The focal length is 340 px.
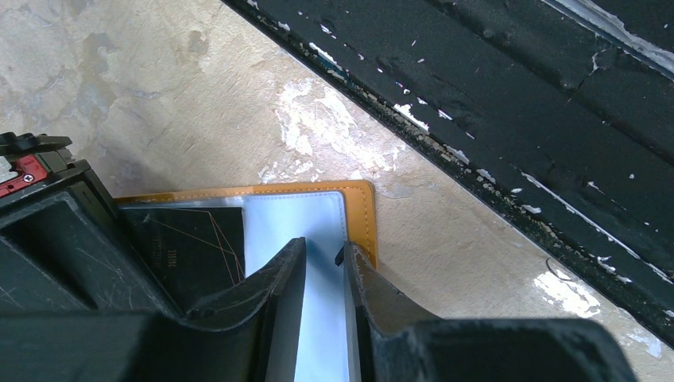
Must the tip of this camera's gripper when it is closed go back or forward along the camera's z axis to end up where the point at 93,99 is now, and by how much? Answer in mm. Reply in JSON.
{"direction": "forward", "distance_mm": 41}

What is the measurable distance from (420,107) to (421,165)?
0.023 m

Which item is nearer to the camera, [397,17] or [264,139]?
[397,17]

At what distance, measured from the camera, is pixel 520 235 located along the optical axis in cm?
13.4

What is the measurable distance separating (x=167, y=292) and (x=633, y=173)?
0.193m

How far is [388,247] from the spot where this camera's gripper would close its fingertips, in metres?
0.028

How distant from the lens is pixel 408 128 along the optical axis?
139 millimetres

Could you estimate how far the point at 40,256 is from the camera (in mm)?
122

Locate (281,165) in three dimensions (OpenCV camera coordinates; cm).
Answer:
(-2.8, -1.3, 16.0)

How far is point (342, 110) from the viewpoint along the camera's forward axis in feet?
0.488

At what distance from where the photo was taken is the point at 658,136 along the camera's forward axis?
11.3 cm

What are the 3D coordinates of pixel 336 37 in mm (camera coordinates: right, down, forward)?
(-2, -65, 142)

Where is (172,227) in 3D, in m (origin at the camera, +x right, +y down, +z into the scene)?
(-0.081, 0.016, 0.161)

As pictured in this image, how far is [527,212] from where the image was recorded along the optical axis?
130 mm

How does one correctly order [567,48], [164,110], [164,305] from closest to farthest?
1. [567,48]
2. [164,305]
3. [164,110]

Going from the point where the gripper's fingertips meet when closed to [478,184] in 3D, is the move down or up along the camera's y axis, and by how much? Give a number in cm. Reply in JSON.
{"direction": "up", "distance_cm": 2.8}

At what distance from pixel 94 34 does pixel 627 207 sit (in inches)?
10.24

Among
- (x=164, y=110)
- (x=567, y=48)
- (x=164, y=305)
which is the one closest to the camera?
(x=567, y=48)

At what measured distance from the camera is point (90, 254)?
5.12 inches

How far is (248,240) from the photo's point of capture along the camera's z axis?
165mm

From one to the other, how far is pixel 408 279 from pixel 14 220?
144mm

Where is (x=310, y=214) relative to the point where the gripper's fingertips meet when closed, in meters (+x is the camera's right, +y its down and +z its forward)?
(-0.006, -0.015, 0.006)

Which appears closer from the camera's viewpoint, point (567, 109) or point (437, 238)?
point (567, 109)

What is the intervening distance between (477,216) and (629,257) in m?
0.053

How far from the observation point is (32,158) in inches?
4.12

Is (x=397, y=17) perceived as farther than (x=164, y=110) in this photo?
No

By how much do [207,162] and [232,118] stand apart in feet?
0.087
